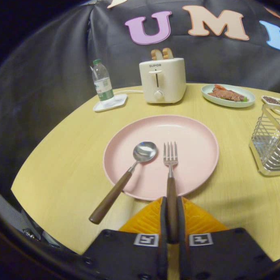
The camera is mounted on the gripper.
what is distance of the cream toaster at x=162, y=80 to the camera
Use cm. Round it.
36
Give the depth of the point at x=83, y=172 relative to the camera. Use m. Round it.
0.27
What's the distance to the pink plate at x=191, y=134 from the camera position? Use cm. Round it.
27
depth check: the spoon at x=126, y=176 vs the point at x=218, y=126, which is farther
point at x=218, y=126
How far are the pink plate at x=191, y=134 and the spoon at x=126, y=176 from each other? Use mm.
169
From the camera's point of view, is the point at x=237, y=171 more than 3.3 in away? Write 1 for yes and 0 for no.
1
